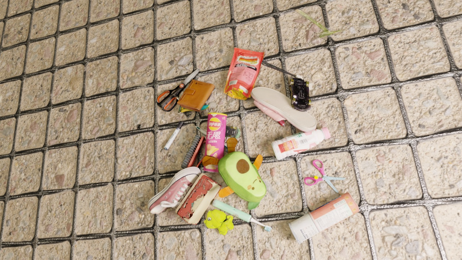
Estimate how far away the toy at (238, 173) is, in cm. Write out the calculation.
Edge pixels: (231, 137), (251, 209)
True span across the line of sight ≈ 25.4 cm
Span in pixels = sqrt((251 - 231)^2 + (209 - 137)^2) = 75 px
Focal length ≈ 330 px
Depth = focal length * true span / span in pixels = 330 * 25.4 / 75 = 111.8 cm
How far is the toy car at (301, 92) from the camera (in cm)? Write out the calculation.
Edge pixels: (298, 77), (301, 111)
True span across the line of sight ≈ 11.9 cm
Span in pixels = sqrt((301 - 298)^2 + (111 - 77)^2) = 34 px
Depth = focal length * true span / span in pixels = 330 * 11.9 / 34 = 115.5 cm
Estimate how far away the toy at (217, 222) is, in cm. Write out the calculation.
Edge pixels: (206, 215), (233, 228)
True span across the line of sight ≈ 10.4 cm
Span in pixels = sqrt((233 - 206)^2 + (228 - 215)^2) = 30 px
Depth = focal length * true span / span in pixels = 330 * 10.4 / 30 = 114.4 cm
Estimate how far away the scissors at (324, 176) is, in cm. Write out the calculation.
Edge pixels: (305, 177), (338, 193)
True span across the line of sight ≈ 12.2 cm
Span in pixels = sqrt((338 - 305)^2 + (193 - 177)^2) = 37 px
Depth = focal length * true span / span in pixels = 330 * 12.2 / 37 = 108.8 cm
